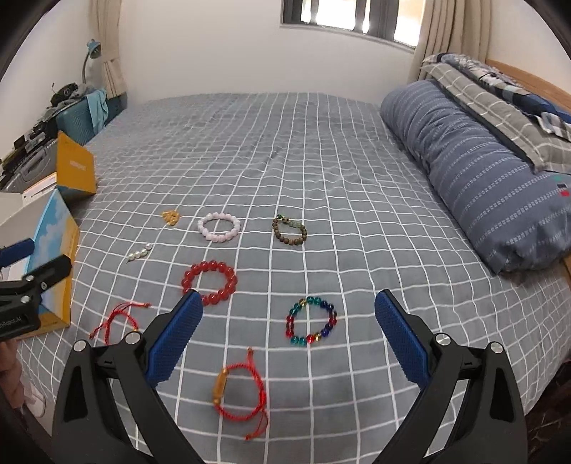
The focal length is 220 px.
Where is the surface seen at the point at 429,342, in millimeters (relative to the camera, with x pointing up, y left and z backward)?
(-43, -54, -65)

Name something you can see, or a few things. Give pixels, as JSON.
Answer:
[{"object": "red cord bracelet", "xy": [243, 391]}]

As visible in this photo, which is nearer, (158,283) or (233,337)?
(233,337)

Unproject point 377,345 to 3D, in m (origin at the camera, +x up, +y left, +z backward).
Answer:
(-0.141, -0.108, -0.234)

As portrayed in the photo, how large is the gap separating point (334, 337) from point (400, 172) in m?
0.54

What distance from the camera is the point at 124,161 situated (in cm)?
55.4

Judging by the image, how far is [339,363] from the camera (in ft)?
0.72

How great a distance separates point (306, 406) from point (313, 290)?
0.15 metres

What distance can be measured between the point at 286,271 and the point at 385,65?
3.734 feet

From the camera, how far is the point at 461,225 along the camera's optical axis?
382 mm

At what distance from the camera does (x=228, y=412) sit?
6.59 inches

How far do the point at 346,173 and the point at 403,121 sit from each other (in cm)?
37.9

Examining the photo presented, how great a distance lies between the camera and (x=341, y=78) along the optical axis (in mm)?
889

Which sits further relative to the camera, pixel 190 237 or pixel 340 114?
pixel 340 114

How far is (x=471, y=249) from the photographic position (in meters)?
0.34

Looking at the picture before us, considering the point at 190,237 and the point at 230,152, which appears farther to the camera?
the point at 230,152

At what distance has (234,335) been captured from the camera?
9.23 inches

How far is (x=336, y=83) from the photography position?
0.91 m
